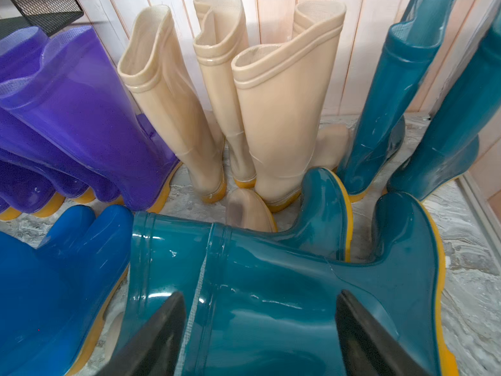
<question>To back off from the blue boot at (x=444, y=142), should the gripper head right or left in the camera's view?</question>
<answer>left</answer>
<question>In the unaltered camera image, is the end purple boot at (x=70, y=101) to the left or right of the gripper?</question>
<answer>left</answer>
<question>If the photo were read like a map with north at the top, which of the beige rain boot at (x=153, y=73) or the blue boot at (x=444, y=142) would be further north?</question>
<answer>the beige rain boot</answer>
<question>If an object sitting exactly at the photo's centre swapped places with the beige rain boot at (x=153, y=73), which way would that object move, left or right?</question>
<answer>left</answer>
